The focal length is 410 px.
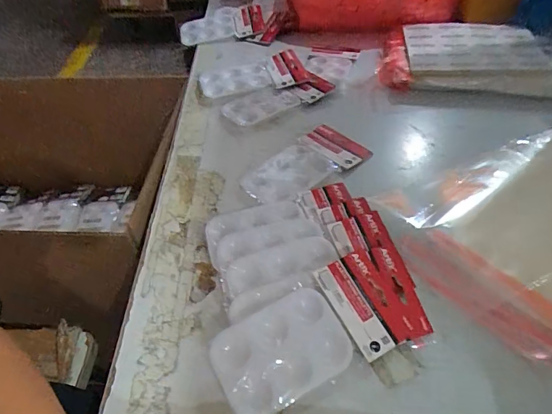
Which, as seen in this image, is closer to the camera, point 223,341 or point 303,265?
point 223,341

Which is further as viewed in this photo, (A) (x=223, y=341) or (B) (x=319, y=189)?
(B) (x=319, y=189)

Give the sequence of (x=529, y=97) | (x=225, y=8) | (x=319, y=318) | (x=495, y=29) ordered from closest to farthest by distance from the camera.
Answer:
(x=319, y=318), (x=529, y=97), (x=495, y=29), (x=225, y=8)

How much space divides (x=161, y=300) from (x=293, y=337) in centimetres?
15.8

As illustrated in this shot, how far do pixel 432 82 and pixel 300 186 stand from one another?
0.34 m

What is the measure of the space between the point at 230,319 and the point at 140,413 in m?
0.11

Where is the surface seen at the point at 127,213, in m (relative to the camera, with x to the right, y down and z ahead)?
(-0.341, 0.014, 0.935)

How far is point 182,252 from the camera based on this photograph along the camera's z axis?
500mm

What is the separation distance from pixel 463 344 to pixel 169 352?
0.951ft

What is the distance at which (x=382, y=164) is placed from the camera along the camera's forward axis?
23.35 inches

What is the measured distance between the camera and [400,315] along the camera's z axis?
1.338 feet

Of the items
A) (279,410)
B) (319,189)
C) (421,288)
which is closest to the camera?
(279,410)

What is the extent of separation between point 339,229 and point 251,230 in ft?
0.34

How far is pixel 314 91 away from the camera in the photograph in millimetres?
711

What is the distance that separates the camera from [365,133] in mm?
636

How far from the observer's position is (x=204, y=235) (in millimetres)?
504

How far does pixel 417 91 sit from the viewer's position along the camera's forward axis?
0.71 meters

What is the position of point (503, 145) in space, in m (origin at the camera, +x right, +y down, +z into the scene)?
(0.340, -0.091, 0.610)

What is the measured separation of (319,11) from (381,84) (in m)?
0.26

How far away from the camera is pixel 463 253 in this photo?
461 millimetres

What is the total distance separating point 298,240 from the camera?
46.9cm

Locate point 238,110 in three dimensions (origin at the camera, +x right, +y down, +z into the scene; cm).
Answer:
(-6.4, -16.5, 69.5)

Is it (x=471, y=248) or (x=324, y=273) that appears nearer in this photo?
(x=324, y=273)
